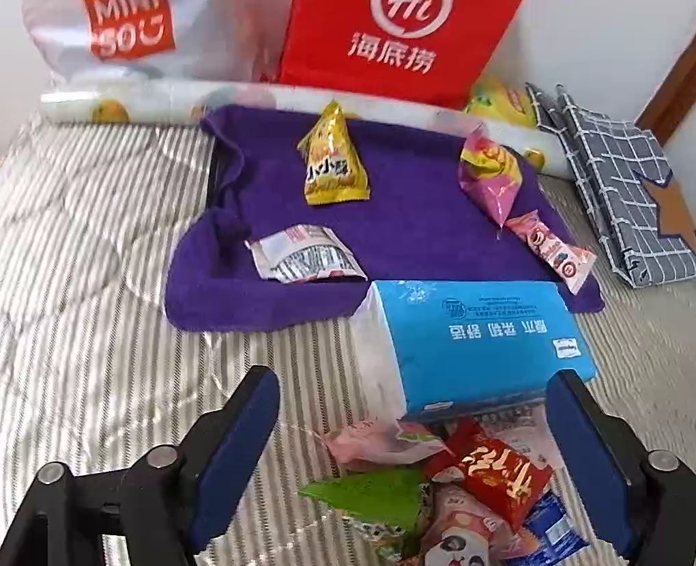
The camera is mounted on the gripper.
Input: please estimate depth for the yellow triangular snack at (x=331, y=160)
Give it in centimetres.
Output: About 34.5 cm.
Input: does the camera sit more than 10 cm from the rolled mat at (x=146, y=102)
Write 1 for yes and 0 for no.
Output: 1
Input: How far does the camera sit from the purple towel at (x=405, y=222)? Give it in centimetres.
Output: About 37.9 cm.
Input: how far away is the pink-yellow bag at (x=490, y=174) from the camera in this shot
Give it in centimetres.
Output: About 37.6 cm.
